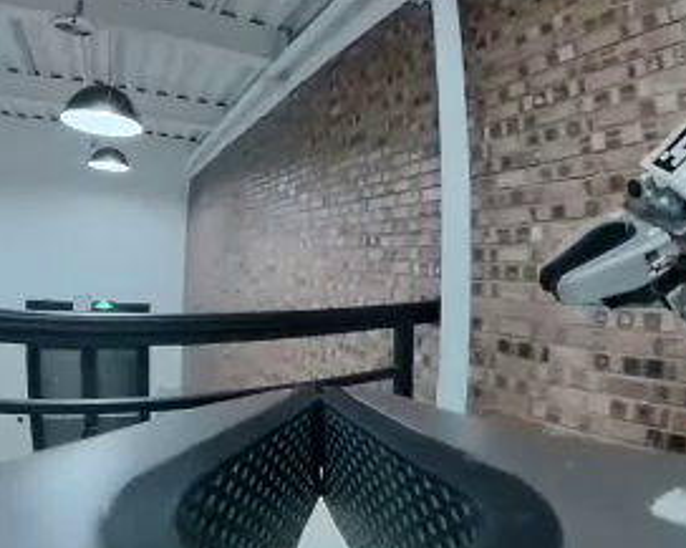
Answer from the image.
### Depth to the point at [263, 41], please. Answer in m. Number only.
2.67

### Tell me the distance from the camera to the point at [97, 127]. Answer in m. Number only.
2.05

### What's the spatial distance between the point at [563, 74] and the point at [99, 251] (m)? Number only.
5.89

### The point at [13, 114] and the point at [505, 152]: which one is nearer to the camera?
point at [505, 152]

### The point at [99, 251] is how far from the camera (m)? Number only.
5.02

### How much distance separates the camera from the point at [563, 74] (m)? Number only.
0.99

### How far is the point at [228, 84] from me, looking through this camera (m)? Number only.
3.83

